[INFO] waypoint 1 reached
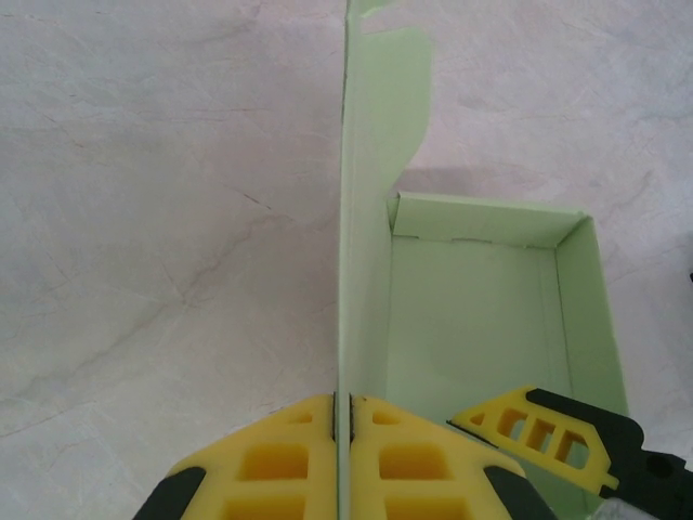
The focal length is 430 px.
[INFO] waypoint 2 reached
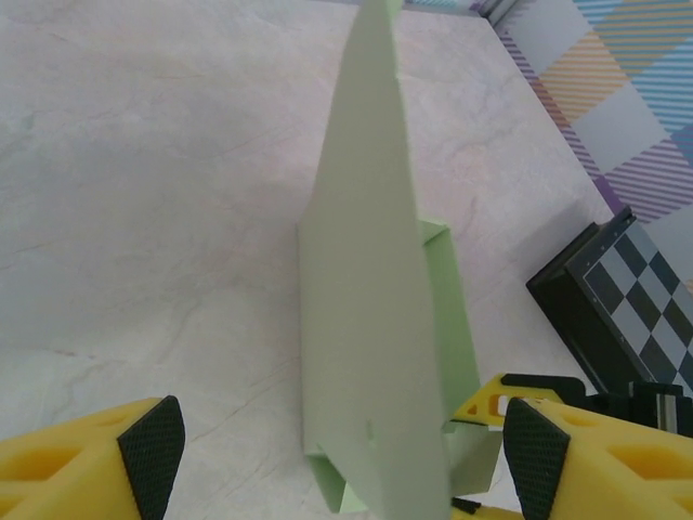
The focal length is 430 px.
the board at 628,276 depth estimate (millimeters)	406
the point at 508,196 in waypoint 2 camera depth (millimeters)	438
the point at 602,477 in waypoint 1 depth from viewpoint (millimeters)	133
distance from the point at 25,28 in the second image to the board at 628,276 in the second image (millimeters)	520
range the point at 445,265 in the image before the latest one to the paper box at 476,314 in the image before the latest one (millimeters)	35
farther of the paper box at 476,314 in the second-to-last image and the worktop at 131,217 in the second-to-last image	paper box
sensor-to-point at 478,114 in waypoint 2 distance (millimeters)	477
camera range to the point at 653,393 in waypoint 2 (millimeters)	184
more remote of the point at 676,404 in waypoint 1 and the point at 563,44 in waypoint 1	point at 563,44 in waypoint 1
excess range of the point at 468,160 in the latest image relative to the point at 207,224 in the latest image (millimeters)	164
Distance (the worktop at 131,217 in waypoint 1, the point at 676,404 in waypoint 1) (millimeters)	381
